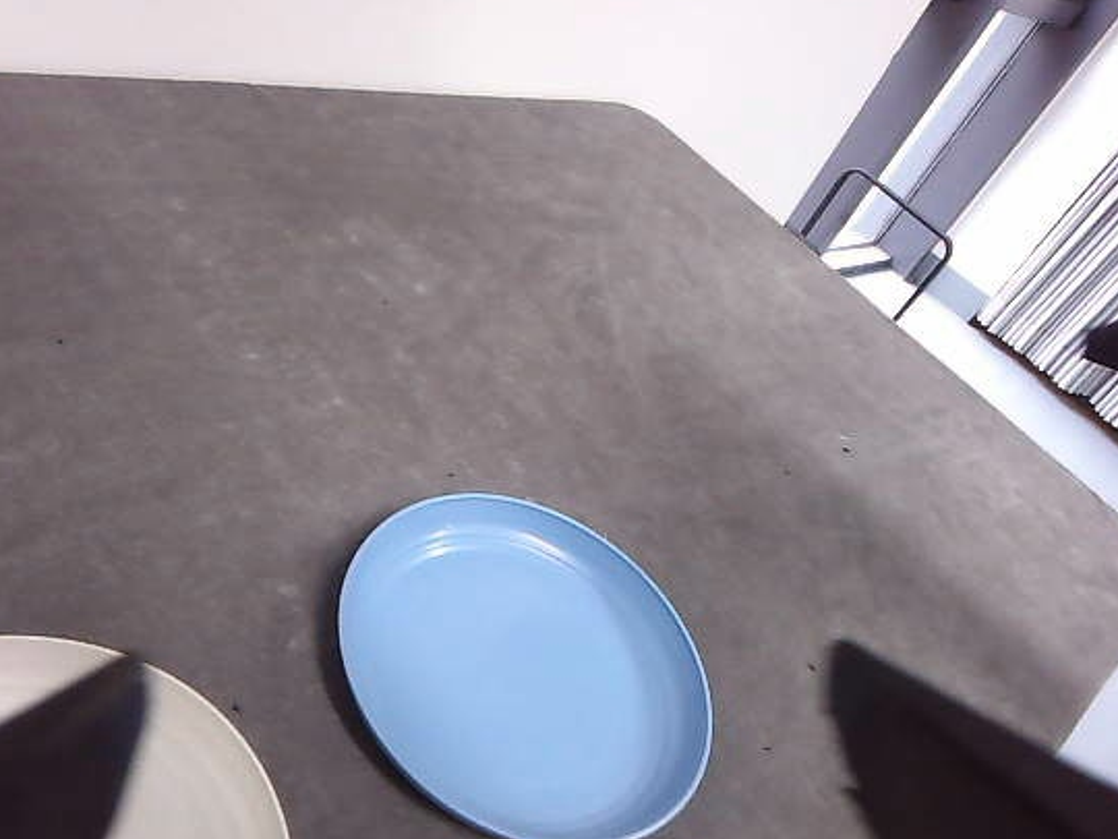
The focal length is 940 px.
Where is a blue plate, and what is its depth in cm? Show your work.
Position in the image: (524, 672)
Opposite edges: (378, 526), (669, 818)
Size in pixels = sqrt((669 - 378)**2 + (818 - 526)**2) = 412 px
Actual size ~ 19.9 cm
Distance from the camera = focal length * actual size / size in pixels = 940 * 19.9 / 412 = 45.4 cm
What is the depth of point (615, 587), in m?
0.54
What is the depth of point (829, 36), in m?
1.41
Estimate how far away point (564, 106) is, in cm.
109.6
